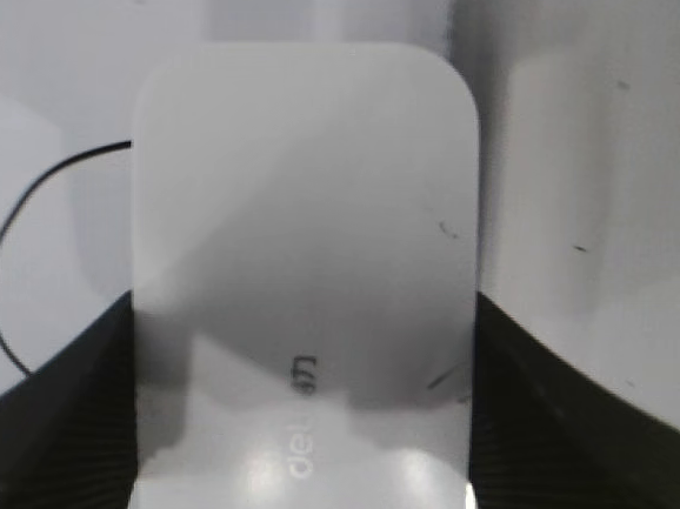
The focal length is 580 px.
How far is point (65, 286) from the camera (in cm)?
18.0
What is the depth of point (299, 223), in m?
0.100
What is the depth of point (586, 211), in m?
0.183
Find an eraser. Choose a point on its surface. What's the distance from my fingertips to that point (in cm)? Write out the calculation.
Where the fingertips would meet: at (300, 326), depth ≈ 12.1 cm
Eraser: at (304, 240), depth ≈ 10.1 cm
Ahead = object depth - fingertip depth = 10.1 - 12.1 = -2.0 cm
Right of the fingertips ≈ 0.1 cm
Down from the fingertips ≈ -1.9 cm
Total distance = √(ahead² + right² + down²) = √((-2.0)² + 0.1² + (-1.9)²) = 2.8 cm
